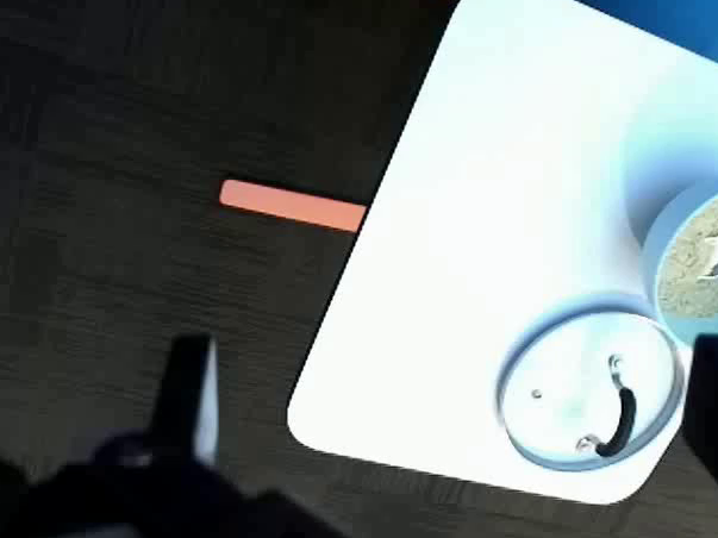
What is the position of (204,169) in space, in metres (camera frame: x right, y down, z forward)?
(-0.236, -0.151, 1.311)

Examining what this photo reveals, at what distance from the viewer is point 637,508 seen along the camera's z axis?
5.792ft

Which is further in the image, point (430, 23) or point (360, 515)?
point (360, 515)

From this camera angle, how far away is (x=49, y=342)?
1.38 meters

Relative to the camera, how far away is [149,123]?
126.2 cm

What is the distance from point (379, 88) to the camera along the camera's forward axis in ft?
4.34

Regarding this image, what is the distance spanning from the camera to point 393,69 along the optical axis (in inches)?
51.88

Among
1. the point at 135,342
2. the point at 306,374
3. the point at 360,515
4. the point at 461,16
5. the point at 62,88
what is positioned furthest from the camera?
the point at 360,515

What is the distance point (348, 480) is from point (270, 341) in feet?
1.08

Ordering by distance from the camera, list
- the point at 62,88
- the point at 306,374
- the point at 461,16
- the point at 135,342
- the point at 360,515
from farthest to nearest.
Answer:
the point at 360,515 → the point at 135,342 → the point at 62,88 → the point at 306,374 → the point at 461,16

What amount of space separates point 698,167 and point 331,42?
0.68m

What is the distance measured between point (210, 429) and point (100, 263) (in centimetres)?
126.1

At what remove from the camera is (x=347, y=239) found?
1417 millimetres

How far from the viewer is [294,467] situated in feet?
5.17

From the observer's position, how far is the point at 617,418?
2.635 feet

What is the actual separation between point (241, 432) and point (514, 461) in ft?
2.64

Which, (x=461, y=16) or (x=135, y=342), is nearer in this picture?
(x=461, y=16)

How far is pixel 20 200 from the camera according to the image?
1.27 metres

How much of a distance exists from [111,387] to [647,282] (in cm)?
100.1

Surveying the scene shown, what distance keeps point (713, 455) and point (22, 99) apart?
3.983 ft

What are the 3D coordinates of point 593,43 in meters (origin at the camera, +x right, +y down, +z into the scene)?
(0.171, -0.166, 0.660)

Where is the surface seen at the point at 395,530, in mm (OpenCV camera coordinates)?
(68, 497, 1673)

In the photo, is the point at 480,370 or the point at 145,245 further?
the point at 145,245
